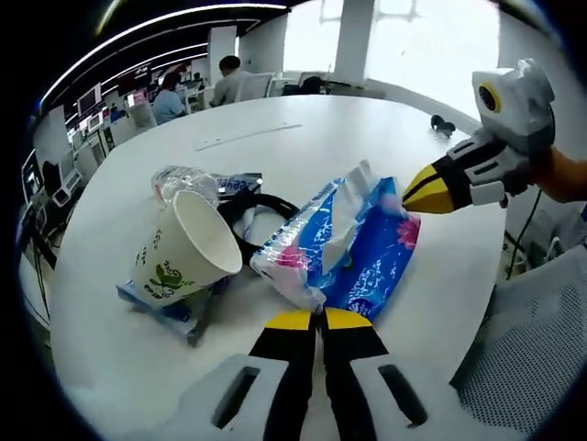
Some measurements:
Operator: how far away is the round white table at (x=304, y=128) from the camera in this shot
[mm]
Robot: Estimated at 485 mm.
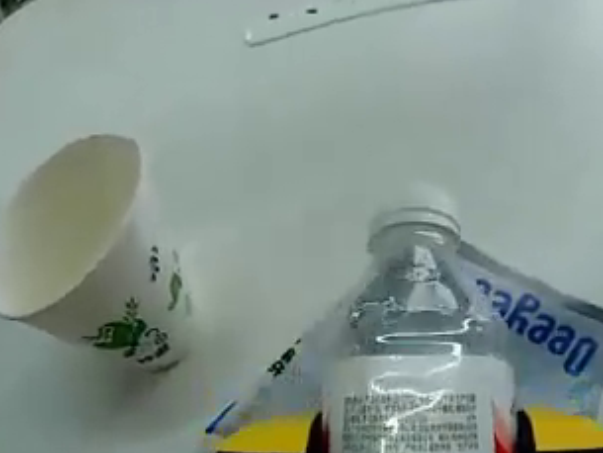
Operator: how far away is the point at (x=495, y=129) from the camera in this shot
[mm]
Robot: Estimated at 222 mm.
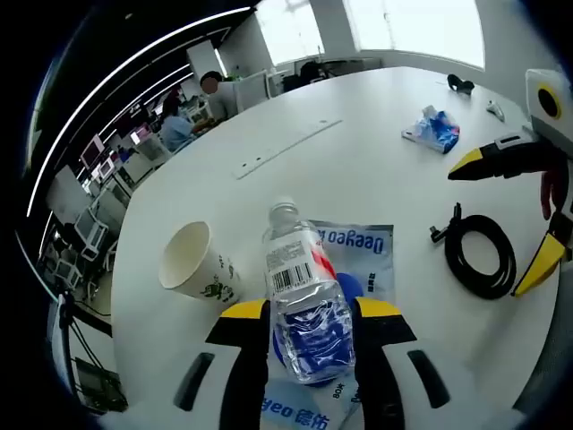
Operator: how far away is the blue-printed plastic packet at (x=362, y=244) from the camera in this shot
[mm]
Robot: Estimated at 183 mm.
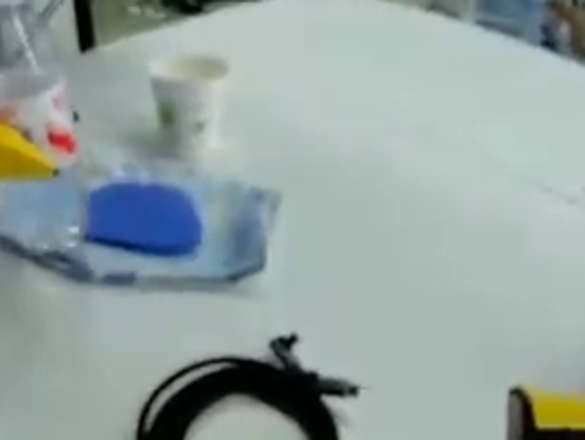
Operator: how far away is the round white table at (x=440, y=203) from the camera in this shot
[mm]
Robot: Estimated at 401 mm.
